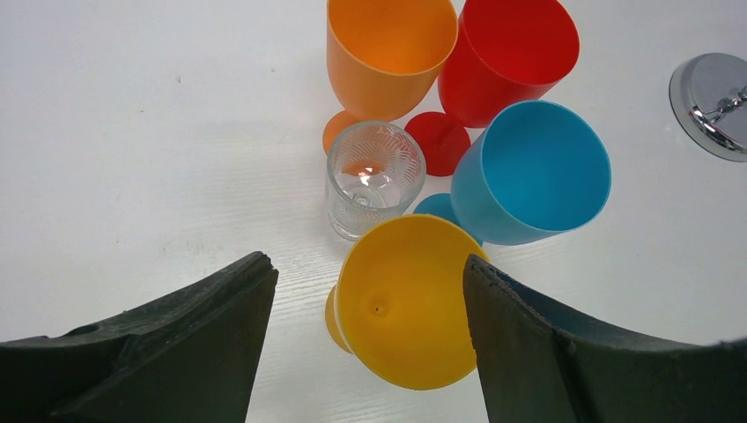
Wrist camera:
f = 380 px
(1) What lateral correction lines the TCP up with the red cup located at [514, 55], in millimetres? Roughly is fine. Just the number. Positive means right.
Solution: 104
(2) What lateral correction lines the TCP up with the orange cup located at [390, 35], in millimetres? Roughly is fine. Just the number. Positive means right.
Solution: 11
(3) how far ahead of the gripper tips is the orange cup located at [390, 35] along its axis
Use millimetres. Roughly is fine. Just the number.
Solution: 203
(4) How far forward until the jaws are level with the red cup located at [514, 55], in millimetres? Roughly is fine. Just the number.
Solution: 191
